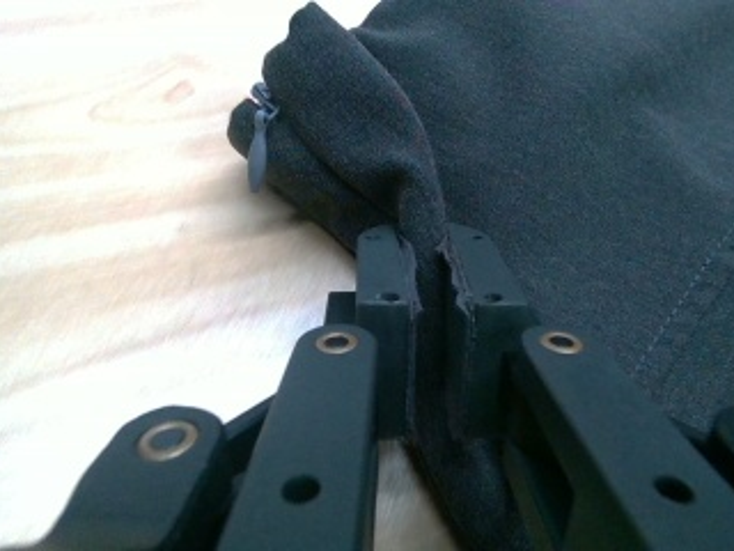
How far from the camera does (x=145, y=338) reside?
10.6 cm

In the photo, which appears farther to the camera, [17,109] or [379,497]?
[17,109]

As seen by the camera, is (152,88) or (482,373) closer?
(482,373)

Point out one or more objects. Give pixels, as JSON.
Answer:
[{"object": "garment", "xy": [611, 173]}]

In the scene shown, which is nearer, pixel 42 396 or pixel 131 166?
pixel 42 396

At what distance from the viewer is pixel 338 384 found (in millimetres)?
66

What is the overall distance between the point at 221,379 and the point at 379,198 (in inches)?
1.94

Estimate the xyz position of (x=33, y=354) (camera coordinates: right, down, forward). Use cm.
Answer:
(-6.8, 1.6, 10.3)

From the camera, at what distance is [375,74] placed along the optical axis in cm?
9.8

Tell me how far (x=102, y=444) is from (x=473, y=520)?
70mm

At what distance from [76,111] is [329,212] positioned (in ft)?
0.264

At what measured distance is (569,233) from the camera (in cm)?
12.0

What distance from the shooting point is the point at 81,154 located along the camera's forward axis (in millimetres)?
127

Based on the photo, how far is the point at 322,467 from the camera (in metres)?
0.053

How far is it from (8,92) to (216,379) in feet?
0.328

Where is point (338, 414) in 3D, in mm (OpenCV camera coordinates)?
(-3, 17, 61)

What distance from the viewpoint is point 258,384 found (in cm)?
10.4

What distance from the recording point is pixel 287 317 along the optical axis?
0.111 m
